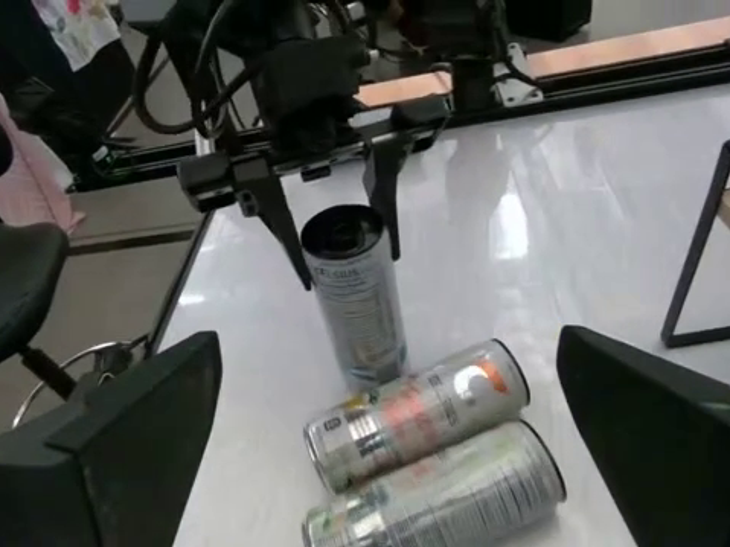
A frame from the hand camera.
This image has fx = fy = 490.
Any idea how wide the canned beverage at (419, 413) is?

5.4 centimeters

how long is the canned beverage at (419, 413) actually, not in the image

15.3 centimeters

